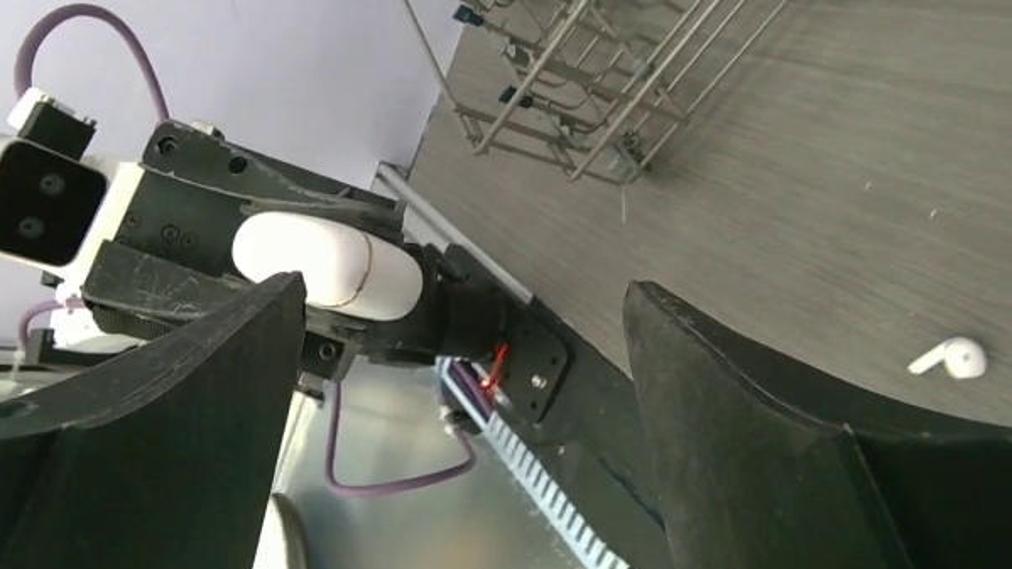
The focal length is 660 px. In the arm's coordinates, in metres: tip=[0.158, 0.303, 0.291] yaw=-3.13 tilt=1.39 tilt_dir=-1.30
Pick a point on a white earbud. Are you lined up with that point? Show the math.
White earbud: pixel (962, 355)
Going straight down, the gripper lands at: (959, 387)
Offset right in the picture ~ 0.008 m
Offset up in the picture ~ 0.012 m
Picture right, in the arm's axes = (cos(yaw), sin(yaw)) = (cos(-3.13), sin(-3.13)) = (-1.000, -0.012)
Picture up, in the arm's axes = (-sin(yaw), cos(yaw)) = (0.012, -1.000)
Move = offset right * picture right + offset up * picture up = 0.008 * (-1.000, -0.012) + 0.012 * (0.012, -1.000) = (-0.008, -0.012) m
Goal = tip + move = (0.158, 0.303) + (-0.008, -0.012) = (0.150, 0.291) m
Length of the move = sqrt((-0.008)**2 + (-0.012)**2) = 0.014 m
Lined up (within 0.02 m)? 0.014 < 0.02, so yes
